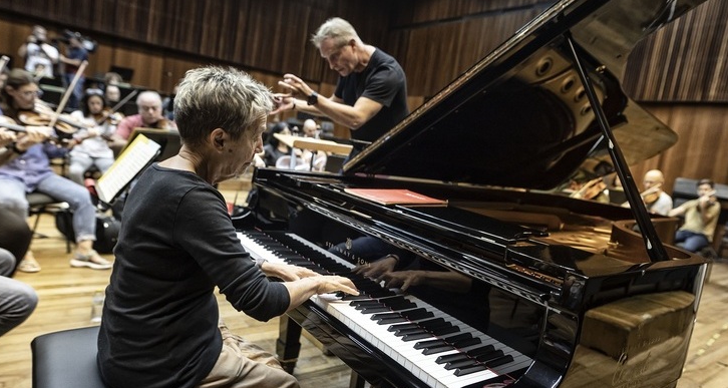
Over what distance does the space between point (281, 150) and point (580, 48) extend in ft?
16.6

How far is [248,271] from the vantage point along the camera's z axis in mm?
1163

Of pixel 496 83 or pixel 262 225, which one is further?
pixel 262 225

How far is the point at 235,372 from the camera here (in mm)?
1293

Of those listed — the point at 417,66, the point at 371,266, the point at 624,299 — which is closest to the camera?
the point at 624,299

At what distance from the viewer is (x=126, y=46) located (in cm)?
1090

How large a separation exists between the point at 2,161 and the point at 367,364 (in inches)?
125

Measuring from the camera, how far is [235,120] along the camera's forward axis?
1.19 m

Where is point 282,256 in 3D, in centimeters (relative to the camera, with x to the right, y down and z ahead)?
(-33, 25, 187)

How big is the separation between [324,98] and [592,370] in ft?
6.74

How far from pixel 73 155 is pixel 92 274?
5.97 feet

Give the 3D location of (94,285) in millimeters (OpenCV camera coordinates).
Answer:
(-2030, 689, 3555)

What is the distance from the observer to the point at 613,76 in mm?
2178

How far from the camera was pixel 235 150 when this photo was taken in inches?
49.1

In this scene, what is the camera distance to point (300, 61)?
13137mm

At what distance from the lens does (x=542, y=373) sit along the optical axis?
1.04 metres

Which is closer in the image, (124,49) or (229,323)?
(229,323)

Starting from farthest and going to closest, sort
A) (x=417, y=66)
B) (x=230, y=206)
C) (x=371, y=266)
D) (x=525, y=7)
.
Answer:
(x=417, y=66) > (x=525, y=7) > (x=230, y=206) > (x=371, y=266)

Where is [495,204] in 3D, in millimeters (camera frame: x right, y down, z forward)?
(723, 55, 2512)

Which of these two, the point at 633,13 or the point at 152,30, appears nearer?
the point at 633,13

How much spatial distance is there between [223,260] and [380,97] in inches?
70.1

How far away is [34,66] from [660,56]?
1114 centimetres

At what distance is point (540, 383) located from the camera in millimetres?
1020
